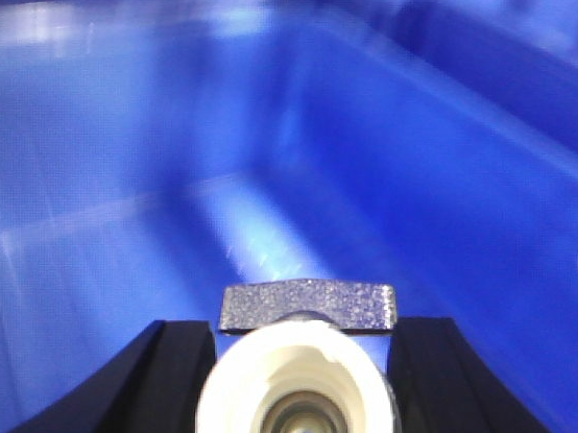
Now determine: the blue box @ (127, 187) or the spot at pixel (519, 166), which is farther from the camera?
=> The blue box @ (127, 187)
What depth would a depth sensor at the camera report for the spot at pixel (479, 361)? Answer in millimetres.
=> Approx. 91 mm
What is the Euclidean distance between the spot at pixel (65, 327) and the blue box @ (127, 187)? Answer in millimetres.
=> Approx. 124 mm
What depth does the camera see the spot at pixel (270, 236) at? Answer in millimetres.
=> Approx. 455 mm
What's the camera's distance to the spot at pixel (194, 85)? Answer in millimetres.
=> Approx. 414 mm
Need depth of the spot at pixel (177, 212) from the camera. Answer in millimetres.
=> Approx. 459 mm
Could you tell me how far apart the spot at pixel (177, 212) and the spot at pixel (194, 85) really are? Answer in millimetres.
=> Approx. 114 mm
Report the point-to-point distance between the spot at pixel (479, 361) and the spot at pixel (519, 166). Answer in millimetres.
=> Approx. 259 mm
